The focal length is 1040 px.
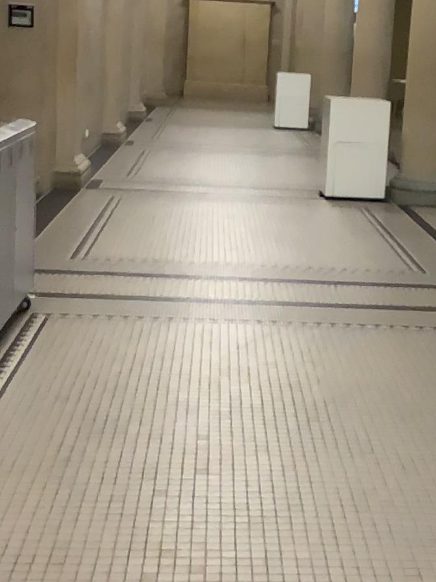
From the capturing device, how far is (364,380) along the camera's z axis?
15.4ft

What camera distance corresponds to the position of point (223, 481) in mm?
3613

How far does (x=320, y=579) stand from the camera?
3003 mm

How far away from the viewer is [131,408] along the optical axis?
4252 millimetres

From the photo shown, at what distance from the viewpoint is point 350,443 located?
3.98 m

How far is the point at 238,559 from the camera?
3.10m

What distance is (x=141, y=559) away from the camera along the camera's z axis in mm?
3084
